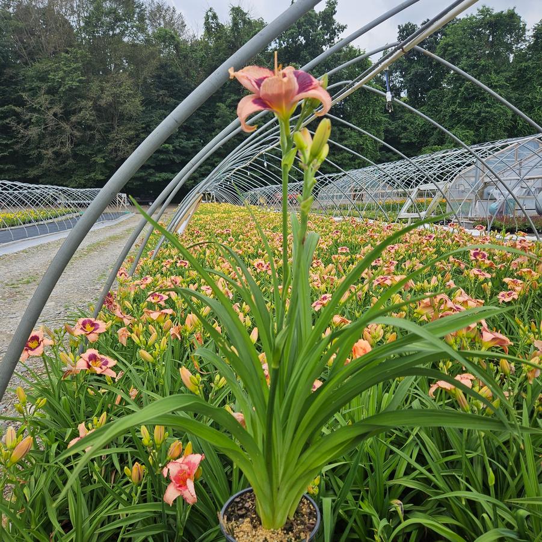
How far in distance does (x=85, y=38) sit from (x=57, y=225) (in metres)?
28.3

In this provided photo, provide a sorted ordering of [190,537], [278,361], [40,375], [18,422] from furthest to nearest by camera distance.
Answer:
[40,375] → [18,422] → [190,537] → [278,361]

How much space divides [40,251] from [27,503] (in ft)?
28.5

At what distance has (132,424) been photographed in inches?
22.2

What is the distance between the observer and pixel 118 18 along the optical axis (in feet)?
109

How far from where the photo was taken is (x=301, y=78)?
27.5 inches

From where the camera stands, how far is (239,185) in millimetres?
22859

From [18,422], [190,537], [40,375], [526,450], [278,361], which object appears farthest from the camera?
[40,375]

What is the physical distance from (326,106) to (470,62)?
1500 inches

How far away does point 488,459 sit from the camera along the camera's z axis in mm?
1115

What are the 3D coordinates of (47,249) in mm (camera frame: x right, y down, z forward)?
(-4964, -468, 8781)

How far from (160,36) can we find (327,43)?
1414 cm

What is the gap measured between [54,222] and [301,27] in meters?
22.3

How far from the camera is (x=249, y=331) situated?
2.08 m

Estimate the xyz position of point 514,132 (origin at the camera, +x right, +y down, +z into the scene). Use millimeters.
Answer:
(17863, -10169, 29016)

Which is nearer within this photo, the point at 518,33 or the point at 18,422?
the point at 18,422

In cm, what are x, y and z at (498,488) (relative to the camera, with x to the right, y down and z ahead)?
(63, 60, 109)

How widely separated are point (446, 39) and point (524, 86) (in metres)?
8.29

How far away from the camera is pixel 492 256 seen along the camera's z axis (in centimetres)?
339

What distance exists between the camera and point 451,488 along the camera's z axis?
1.09 meters

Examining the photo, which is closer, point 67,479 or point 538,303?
point 67,479

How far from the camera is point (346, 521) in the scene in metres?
1.11

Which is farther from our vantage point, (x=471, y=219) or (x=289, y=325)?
(x=471, y=219)
